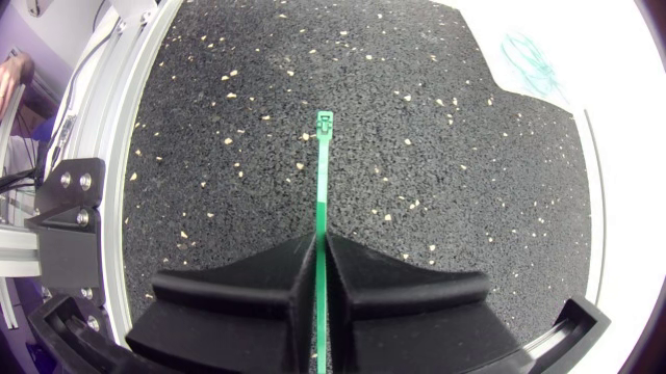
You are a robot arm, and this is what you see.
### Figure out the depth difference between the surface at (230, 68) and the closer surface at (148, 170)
0.9 inches.

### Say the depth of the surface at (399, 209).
6.3 inches.

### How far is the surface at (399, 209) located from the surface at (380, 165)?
1.3 inches.

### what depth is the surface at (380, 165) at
6.5 inches.

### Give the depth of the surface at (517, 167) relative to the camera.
7.0 inches.

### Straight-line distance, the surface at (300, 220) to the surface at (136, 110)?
7.1 inches.

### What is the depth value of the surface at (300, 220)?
6.1 inches.

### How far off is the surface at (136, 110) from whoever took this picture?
6.4 inches.

